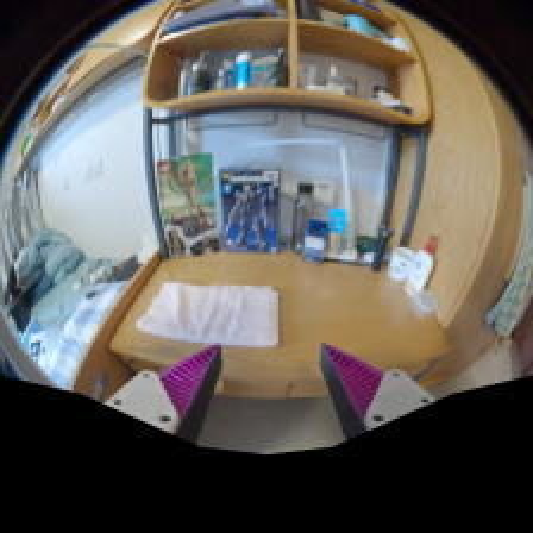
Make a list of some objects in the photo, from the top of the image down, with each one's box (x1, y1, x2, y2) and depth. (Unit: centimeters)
- blue robot model box: [219, 167, 281, 252]; 63.9 cm
- clear glass bottle: [293, 183, 314, 252]; 67.5 cm
- small blue box: [328, 207, 347, 255]; 65.5 cm
- white bottle: [405, 236, 435, 295]; 50.1 cm
- white cup: [388, 247, 414, 281]; 58.7 cm
- white towel: [136, 283, 278, 347]; 49.4 cm
- clear plastic bowl: [412, 290, 438, 316]; 47.7 cm

